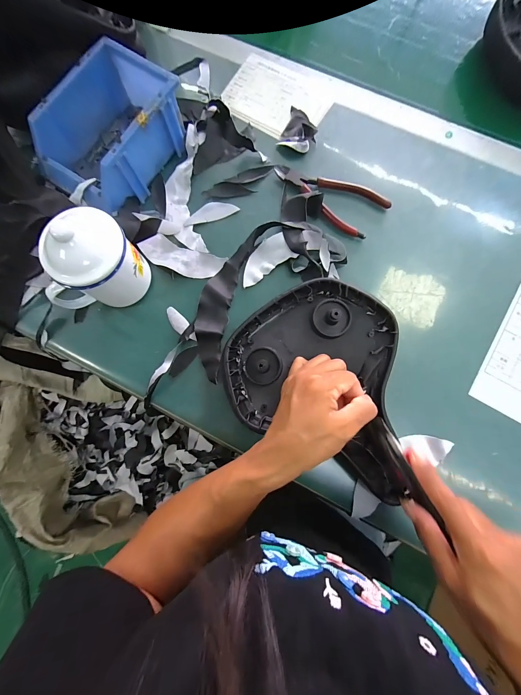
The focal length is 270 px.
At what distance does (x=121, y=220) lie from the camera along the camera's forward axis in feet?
1.104

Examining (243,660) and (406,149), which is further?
(406,149)

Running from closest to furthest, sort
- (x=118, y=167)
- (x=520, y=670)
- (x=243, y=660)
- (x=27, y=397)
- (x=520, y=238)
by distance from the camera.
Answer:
1. (x=243, y=660)
2. (x=520, y=670)
3. (x=118, y=167)
4. (x=520, y=238)
5. (x=27, y=397)

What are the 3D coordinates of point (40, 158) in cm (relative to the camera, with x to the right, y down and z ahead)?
(-28.1, -24.0, 34.3)

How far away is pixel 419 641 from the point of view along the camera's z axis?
0.158 m

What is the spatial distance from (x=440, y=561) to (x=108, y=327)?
42.0 cm

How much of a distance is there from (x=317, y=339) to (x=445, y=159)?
335 millimetres

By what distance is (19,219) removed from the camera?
1.079 feet

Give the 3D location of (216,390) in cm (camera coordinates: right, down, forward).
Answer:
(-5.4, 5.2, 32.9)

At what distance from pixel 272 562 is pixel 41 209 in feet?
1.449

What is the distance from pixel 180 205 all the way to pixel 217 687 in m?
0.448

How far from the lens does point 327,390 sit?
222 mm

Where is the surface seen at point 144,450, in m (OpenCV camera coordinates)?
(-0.301, 0.266, 0.698)

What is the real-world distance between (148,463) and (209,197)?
2.143 feet

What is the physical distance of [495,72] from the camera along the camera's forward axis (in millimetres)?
399

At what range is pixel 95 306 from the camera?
0.359 metres

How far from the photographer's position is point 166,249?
361mm

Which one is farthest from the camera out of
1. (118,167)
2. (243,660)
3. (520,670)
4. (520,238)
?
(520,238)

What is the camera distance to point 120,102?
0.387 metres

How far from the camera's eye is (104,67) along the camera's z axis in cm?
35.2

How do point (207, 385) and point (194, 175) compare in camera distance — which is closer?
point (207, 385)

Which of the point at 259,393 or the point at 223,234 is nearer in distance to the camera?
the point at 259,393

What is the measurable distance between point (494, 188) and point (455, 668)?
1.638 feet
